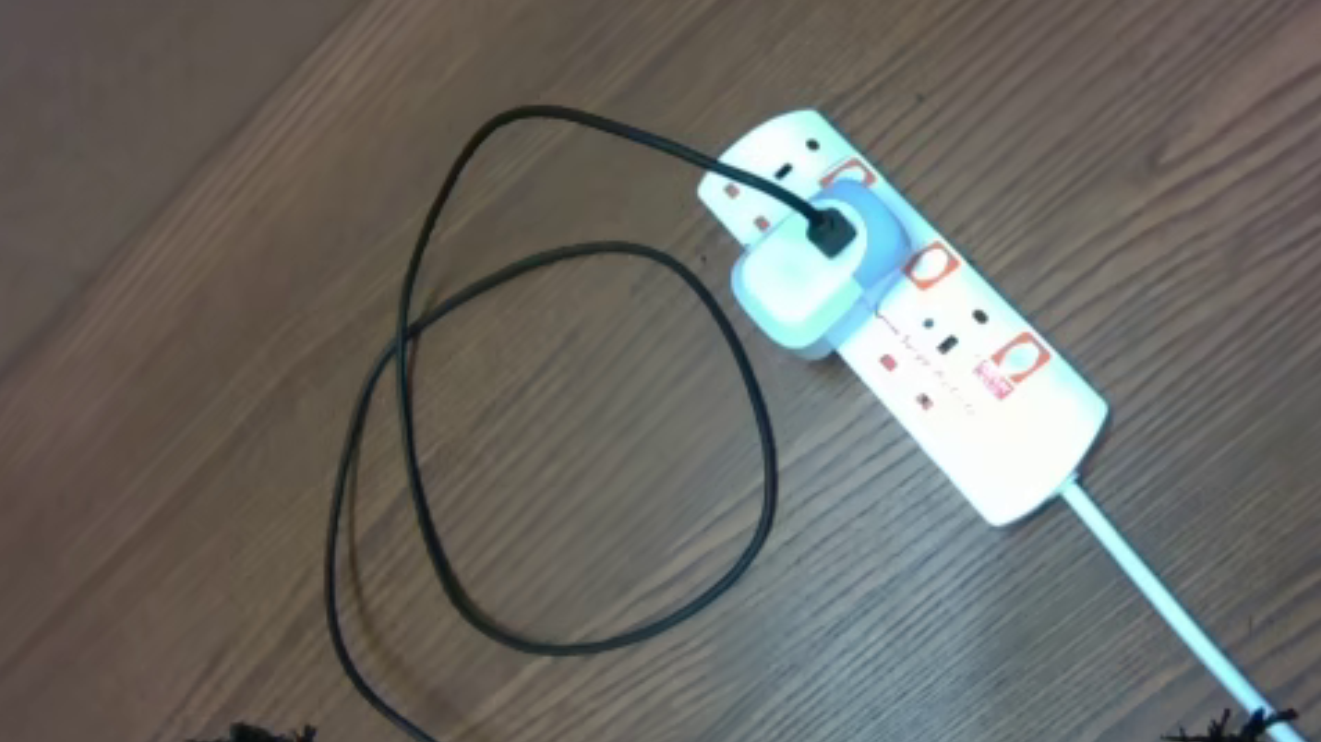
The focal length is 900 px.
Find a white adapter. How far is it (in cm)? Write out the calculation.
Pixel: (887, 303)
Endpoints: (950, 480), (1065, 364)
Size in the image = sqrt((1065 - 950)^2 + (480 - 364)^2) = 163 px
Physical size ≈ 6.4 cm
Depth = focal length * physical size / size in the image = 900 * 6.4 / 163 = 35.3 cm
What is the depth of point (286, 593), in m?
0.480
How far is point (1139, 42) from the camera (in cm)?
38.1
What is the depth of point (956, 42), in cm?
40.5
